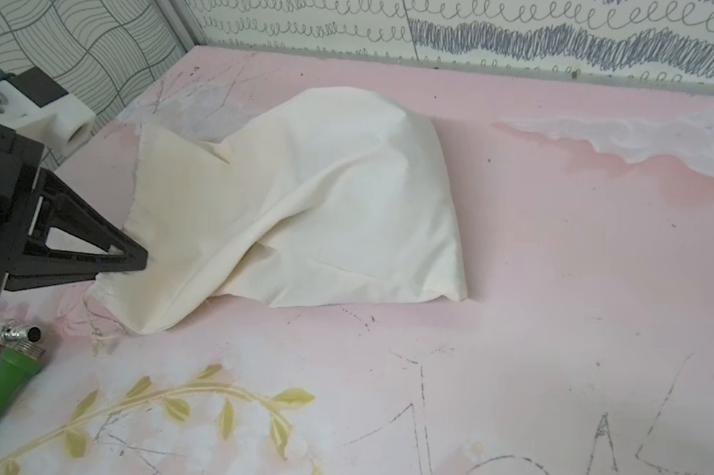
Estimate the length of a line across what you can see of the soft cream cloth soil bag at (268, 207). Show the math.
Physical size ≈ 15.5 cm
Edge pixels: (259, 116), (279, 305)
Size in pixels = √((279 − 259)² + (305 − 116)²) = 190 px
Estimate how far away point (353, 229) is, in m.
0.324
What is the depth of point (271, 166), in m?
0.387
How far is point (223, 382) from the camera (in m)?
0.339
